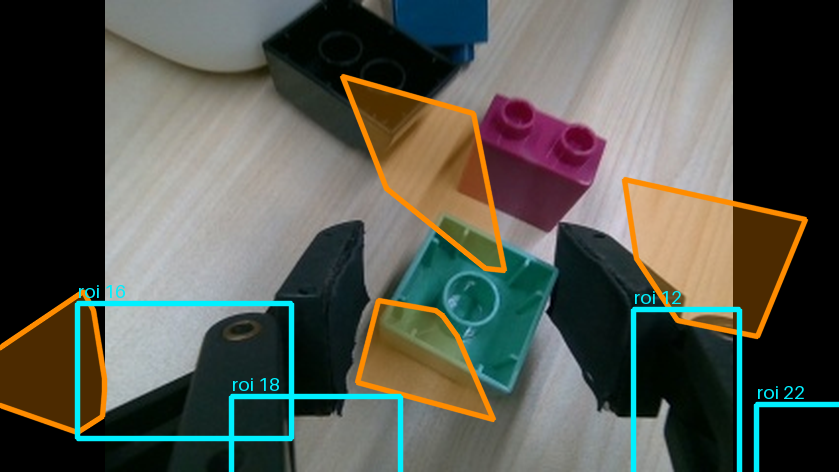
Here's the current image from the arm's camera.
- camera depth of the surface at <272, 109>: 14.0 centimeters.
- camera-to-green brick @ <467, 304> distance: 10.6 centimeters.
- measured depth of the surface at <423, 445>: 10.5 centimeters.
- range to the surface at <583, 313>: 8.1 centimeters.
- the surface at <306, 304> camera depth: 7.1 centimeters.
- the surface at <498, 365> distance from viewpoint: 9.5 centimeters.
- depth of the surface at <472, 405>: 10.9 centimeters.
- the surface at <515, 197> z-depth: 12.2 centimeters.
